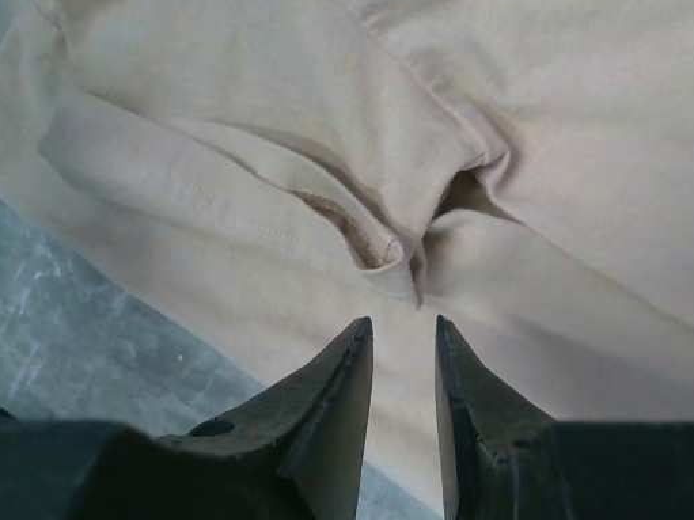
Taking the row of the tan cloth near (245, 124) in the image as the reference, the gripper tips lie below it.
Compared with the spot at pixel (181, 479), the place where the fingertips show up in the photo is higher.
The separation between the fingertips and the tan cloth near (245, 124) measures 11.8 cm.
